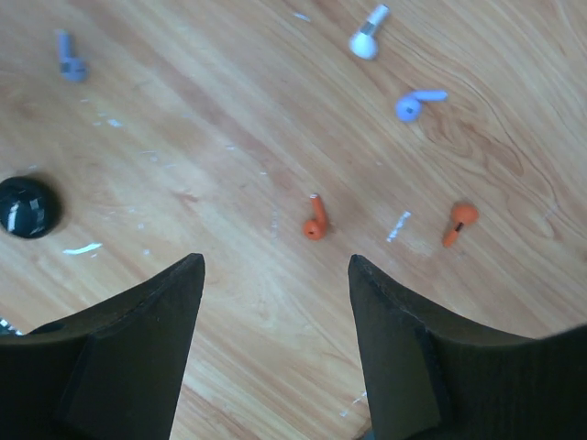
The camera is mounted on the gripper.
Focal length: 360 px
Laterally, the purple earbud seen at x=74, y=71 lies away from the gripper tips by 6 in to the left.
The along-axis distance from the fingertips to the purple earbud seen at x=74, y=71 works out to 6 in.
